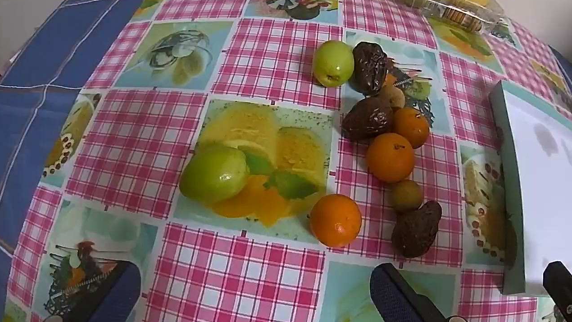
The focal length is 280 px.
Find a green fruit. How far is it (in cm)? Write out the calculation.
Pixel: (216, 172)
Edge pixels: (187, 165), (245, 184)
Span in pixels = sqrt((245 - 187)**2 + (184 - 165)**2) = 61 px
Real span ~ 4.3 cm
Depth = focal length * real span / span in pixels = 280 * 4.3 / 61 = 19.7 cm
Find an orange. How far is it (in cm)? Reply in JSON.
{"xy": [389, 156], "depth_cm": 18.3}
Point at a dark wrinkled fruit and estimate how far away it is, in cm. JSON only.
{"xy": [417, 227], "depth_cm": 16.3}
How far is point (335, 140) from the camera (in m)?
0.223
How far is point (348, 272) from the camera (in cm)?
18.2
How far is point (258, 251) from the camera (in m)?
0.193
